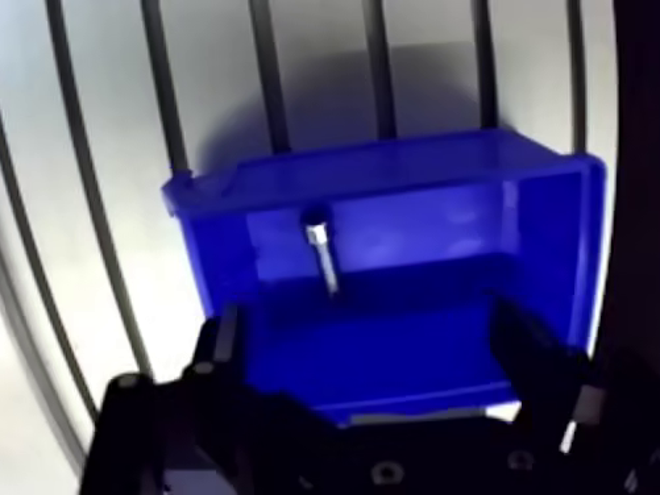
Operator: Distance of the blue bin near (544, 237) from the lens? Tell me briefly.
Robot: Roughly 8.4in.
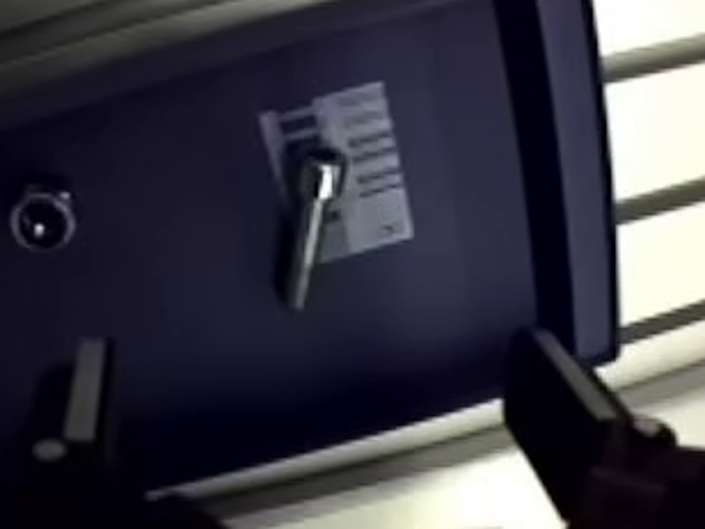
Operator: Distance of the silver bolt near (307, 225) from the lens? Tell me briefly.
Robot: Roughly 9.8in.
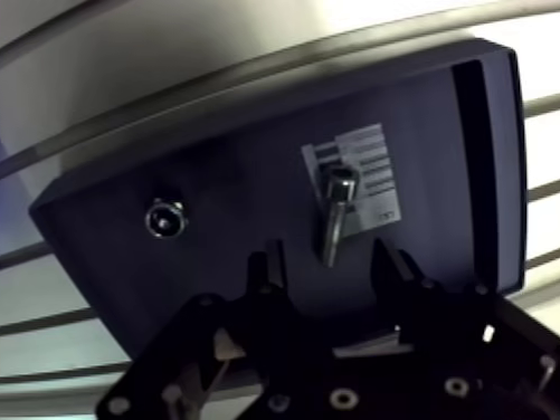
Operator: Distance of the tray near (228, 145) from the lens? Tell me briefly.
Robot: Roughly 7.0in.
